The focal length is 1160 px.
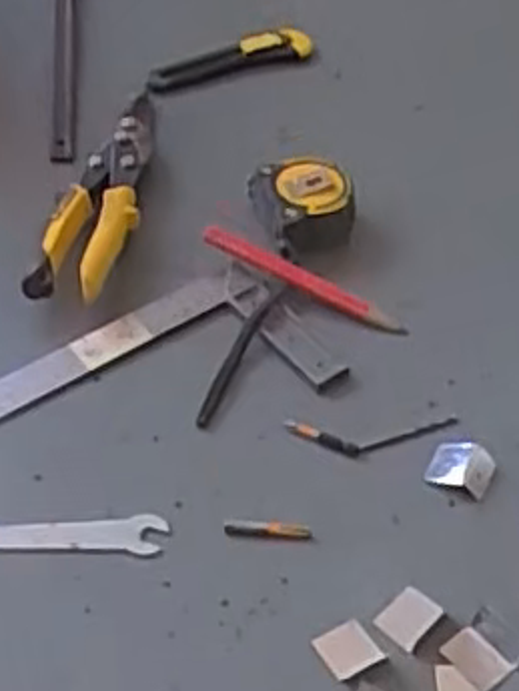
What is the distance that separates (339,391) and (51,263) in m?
0.210

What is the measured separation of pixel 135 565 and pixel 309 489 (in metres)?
0.110

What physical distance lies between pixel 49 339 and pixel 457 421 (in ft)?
0.879

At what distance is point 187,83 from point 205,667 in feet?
1.814

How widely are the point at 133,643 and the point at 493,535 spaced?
8.34 inches

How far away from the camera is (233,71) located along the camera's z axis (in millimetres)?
989

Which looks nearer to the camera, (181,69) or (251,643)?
(251,643)

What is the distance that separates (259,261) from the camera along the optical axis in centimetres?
78.4

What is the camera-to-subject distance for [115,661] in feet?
1.951

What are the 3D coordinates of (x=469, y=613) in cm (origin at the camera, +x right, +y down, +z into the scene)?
(11.3, 14.5, 61.6)

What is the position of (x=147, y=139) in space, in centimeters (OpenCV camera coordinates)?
(-8.4, -15.4, 87.6)

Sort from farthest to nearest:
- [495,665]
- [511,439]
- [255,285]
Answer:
[255,285] > [511,439] > [495,665]

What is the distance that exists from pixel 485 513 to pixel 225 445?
0.160 m

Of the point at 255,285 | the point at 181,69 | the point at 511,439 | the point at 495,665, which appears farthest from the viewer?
the point at 181,69

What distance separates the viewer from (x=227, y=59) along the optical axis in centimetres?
98.4

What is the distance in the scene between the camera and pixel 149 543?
25.49 inches

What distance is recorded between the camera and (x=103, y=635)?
1.992 feet

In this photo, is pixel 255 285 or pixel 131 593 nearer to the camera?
pixel 131 593

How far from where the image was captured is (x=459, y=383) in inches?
28.76

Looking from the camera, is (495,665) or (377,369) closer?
(495,665)

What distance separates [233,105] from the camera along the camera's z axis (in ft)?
3.300

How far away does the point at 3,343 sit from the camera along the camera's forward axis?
2.469 ft

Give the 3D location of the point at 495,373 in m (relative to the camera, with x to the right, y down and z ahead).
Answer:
(0.150, 0.018, 0.730)
